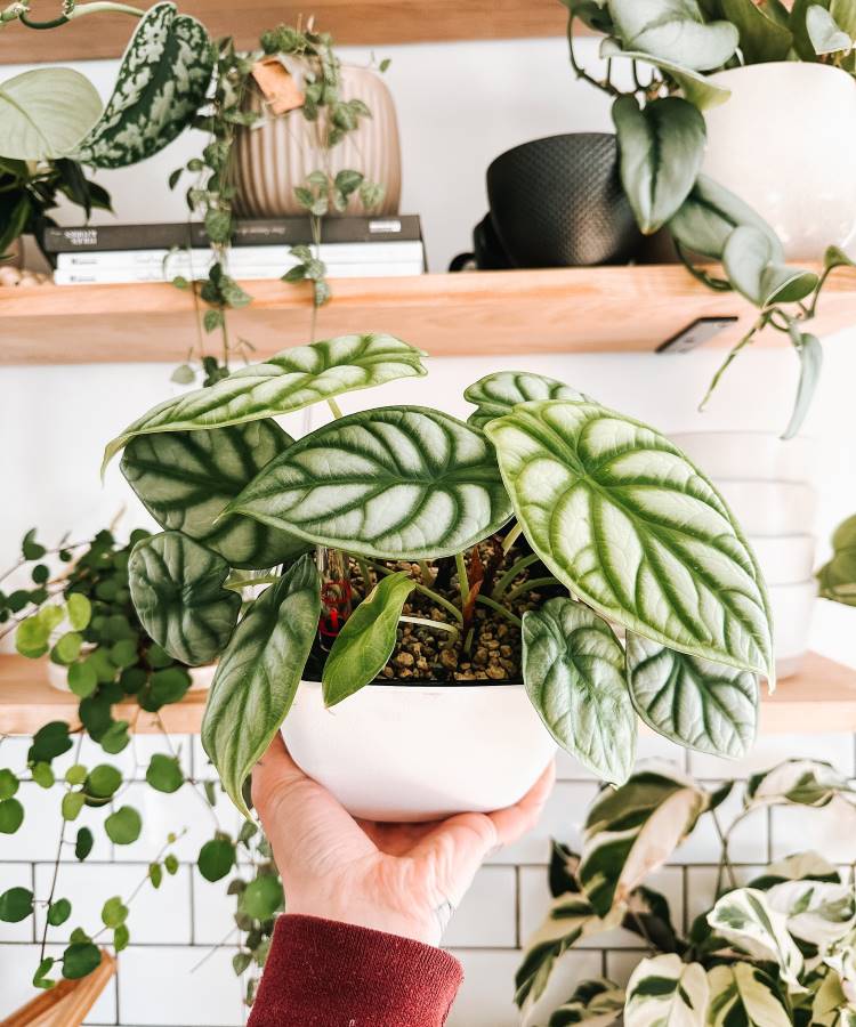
| required jaw opening for the black textured pot at column 562, row 202 | 0.116 m |
| object length the stack of book | 0.270 m |
| the beige ceramic pot at column 301, row 156 real-world length | 0.127 m |
